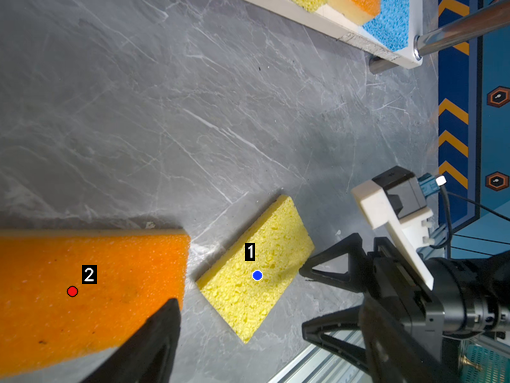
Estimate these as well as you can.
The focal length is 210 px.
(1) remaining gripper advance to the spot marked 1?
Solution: 9.3 cm
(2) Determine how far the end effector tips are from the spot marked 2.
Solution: 12.0 cm
